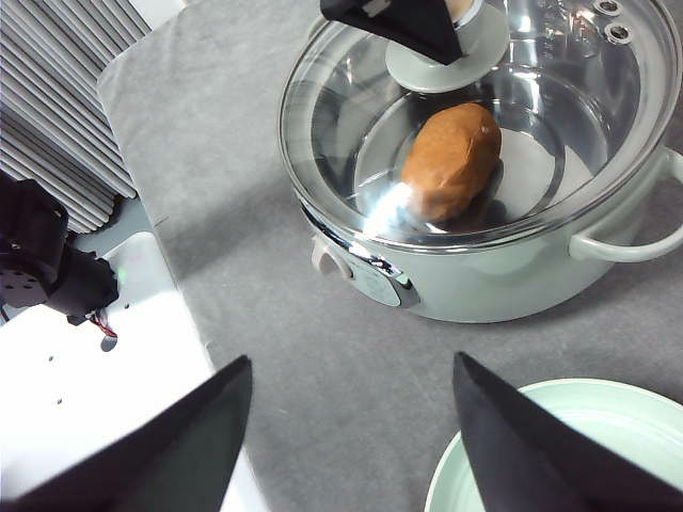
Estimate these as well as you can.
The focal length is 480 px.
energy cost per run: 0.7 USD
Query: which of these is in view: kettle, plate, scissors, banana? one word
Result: Plate
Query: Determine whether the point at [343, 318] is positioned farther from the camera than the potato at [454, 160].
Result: Yes.
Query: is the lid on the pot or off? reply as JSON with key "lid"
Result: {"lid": "on"}
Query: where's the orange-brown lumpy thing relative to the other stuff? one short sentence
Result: It's in the pot, under the glass lid.
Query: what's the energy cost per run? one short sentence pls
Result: The energy cost per run is 0.7 USD.
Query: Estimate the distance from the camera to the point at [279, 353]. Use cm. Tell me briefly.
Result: Around 41.3 cm.
